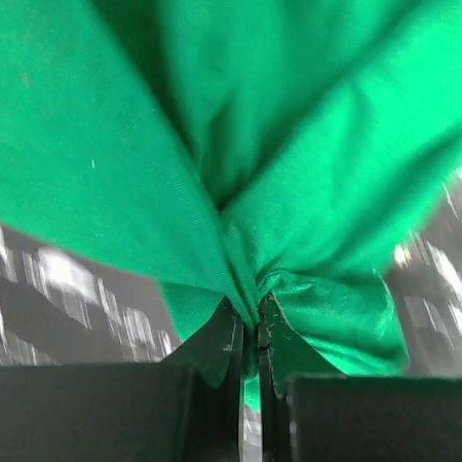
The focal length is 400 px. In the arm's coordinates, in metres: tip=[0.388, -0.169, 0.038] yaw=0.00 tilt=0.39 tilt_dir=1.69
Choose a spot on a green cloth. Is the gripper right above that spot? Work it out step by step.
Green cloth: at (238, 149)
Where the gripper would land: (254, 297)
Gap right in the image ≈ -0.007 m
Gap up in the image ≈ 0.051 m
Image right, in the arm's axes = (cos(yaw), sin(yaw)) = (cos(0.00), sin(0.00)) = (1.000, 0.000)
Image up, in the arm's axes = (-sin(yaw), cos(yaw)) = (0.000, 1.000)
Move = gap right × image right + gap up × image up = -0.007 × (1.000, 0.000) + 0.051 × (0.000, 1.000) = (-0.007, 0.051) m
Goal = tip + move = (0.388, -0.169) + (-0.007, 0.051) = (0.381, -0.118) m
Distance to move = √((-0.007)² + 0.051²) = 0.051 m
Lined up (within 0.02 m)? 0.051 ≥ 0.02, so no
